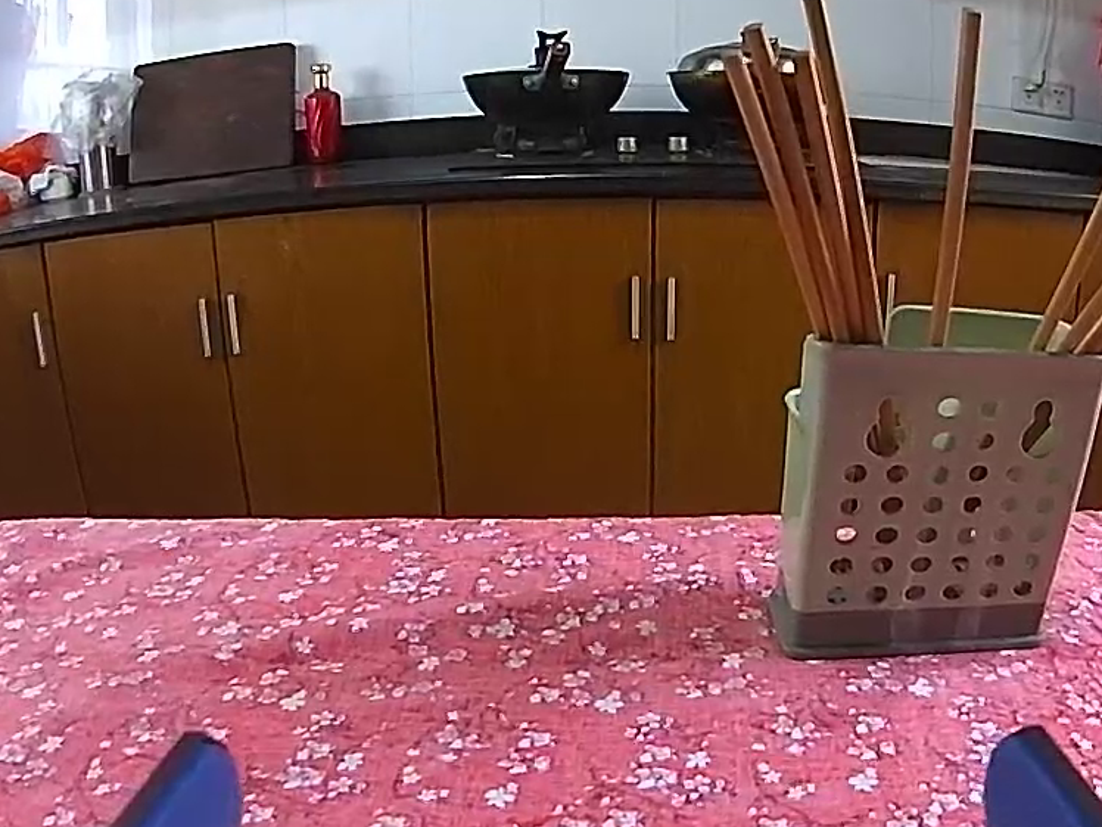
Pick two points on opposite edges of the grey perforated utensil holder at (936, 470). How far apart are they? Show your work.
Actual span ≈ 15.8 cm
Edges: (927, 651), (955, 311)
Apparent span = √((955 − 927)² + (651 − 311)²) = 341 px
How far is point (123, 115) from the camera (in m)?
1.815
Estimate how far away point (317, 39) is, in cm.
185.7
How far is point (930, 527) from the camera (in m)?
0.377
